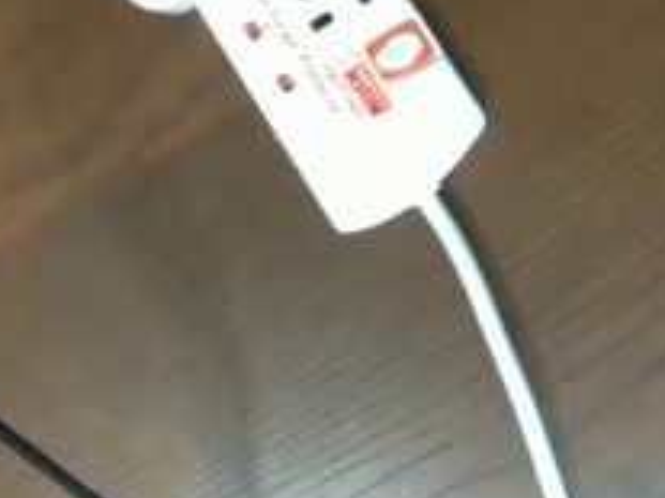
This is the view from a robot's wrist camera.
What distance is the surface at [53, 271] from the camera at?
0.416 metres.

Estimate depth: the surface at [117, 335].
0.417 metres.

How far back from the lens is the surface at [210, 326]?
0.412 metres.

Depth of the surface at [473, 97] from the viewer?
0.382 metres.

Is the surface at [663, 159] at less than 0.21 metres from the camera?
No.

